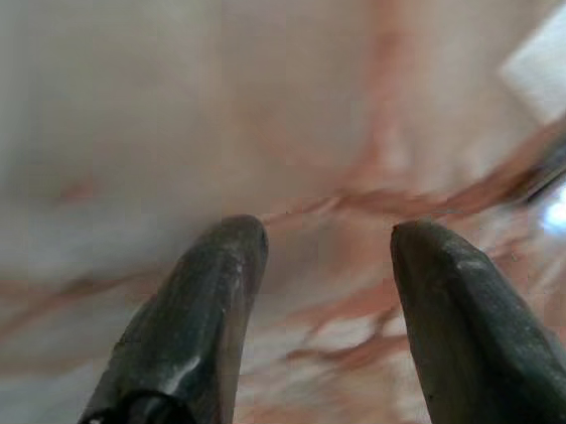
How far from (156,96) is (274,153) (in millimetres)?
32

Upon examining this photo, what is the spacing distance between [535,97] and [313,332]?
113mm

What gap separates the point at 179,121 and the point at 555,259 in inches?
7.05

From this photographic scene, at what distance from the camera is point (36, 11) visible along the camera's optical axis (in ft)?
0.230

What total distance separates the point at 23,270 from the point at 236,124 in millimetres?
66

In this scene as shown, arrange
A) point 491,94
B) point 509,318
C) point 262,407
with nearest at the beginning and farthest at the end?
1. point 509,318
2. point 491,94
3. point 262,407

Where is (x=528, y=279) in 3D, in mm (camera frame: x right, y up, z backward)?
(115, -32, -188)

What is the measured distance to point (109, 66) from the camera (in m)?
0.079

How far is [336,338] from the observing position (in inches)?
6.81

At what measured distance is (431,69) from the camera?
10.1 centimetres

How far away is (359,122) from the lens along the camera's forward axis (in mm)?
105

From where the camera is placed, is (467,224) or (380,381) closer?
(467,224)

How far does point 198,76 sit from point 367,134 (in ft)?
0.155

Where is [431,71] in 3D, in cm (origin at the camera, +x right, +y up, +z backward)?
(3.8, 3.6, -10.1)

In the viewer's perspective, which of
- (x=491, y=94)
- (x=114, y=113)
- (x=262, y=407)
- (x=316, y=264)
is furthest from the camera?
(x=262, y=407)

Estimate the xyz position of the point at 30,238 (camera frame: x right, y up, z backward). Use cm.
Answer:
(-6.1, -0.6, -9.8)

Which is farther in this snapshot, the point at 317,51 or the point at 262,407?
the point at 262,407

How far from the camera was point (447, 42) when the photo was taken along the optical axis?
97mm

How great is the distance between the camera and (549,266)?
18.5 centimetres

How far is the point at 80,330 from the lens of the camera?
0.404 feet

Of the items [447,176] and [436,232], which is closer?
[436,232]

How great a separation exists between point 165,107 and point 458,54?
0.239 feet

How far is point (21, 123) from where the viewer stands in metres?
0.081
